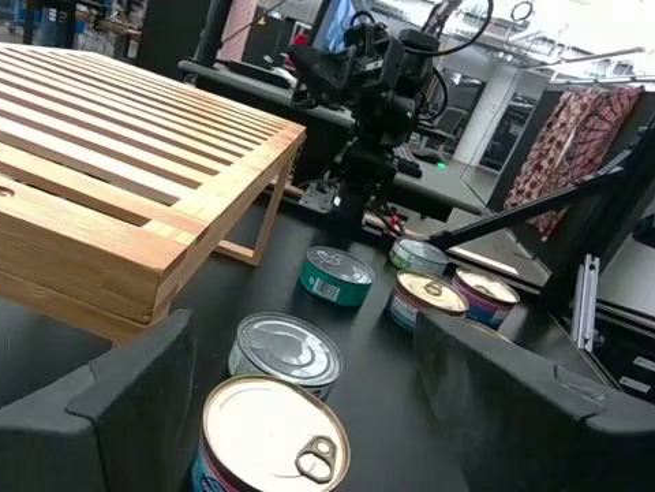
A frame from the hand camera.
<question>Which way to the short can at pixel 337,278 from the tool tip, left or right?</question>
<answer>Right</answer>
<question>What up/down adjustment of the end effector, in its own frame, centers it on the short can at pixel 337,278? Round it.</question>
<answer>Down by 0.14 m</answer>
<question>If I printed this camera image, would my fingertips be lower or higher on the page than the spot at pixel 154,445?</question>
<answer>Higher</answer>
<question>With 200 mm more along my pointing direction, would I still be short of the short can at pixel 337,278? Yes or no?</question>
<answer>Yes</answer>
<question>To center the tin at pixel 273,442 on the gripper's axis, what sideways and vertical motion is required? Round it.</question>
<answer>Left by 0.01 m, down by 0.10 m</answer>
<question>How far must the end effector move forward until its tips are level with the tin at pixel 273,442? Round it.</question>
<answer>0.07 m</answer>
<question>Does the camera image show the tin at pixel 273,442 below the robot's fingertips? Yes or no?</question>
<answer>Yes</answer>
